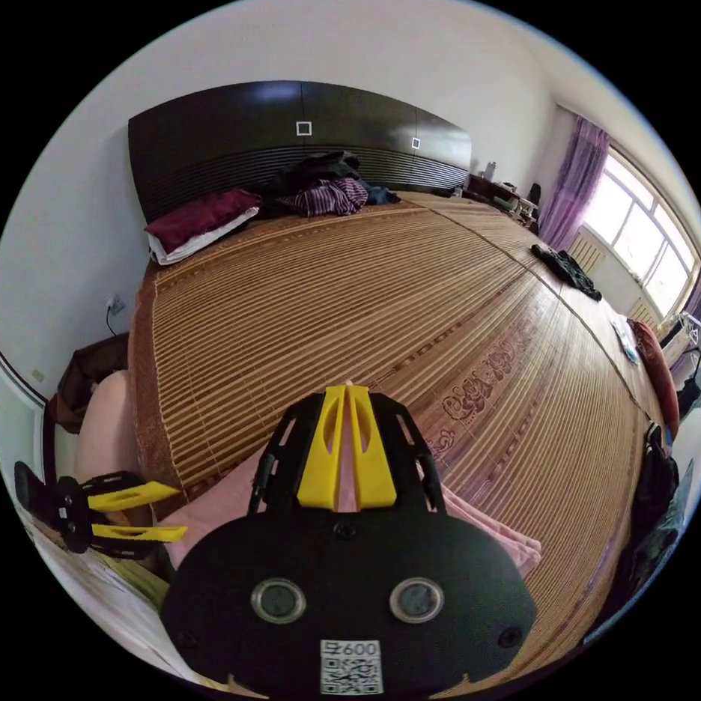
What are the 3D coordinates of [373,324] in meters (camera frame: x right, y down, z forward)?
(0.045, -0.051, 0.417)

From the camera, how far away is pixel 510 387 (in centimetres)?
35.6

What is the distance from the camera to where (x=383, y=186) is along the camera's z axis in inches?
52.00

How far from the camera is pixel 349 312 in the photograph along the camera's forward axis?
0.43m

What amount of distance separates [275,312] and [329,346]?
0.14 metres

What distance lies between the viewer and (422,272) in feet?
1.81

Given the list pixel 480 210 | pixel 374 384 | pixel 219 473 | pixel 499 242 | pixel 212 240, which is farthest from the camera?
pixel 480 210

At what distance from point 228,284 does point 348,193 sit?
0.66m

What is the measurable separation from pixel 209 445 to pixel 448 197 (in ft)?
6.98

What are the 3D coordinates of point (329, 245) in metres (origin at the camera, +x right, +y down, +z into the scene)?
(-0.060, -0.315, 0.592)

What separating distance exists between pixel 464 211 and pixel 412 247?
0.93 metres

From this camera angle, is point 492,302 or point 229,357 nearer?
point 229,357

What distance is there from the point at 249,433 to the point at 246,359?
5.19 inches

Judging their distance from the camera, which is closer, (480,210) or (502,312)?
(502,312)

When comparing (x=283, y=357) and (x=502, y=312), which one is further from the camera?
(x=502, y=312)

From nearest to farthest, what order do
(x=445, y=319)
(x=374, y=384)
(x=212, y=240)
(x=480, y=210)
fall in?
1. (x=374, y=384)
2. (x=445, y=319)
3. (x=212, y=240)
4. (x=480, y=210)

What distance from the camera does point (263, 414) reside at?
0.29 meters

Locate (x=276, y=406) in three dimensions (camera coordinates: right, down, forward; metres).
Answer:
(-0.113, 0.084, 0.305)

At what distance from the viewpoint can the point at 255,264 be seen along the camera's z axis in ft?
1.68

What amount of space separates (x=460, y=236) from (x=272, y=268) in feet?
2.54

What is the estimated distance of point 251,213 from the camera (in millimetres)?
617

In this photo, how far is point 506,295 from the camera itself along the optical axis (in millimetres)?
545

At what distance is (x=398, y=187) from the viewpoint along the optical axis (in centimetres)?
139.6
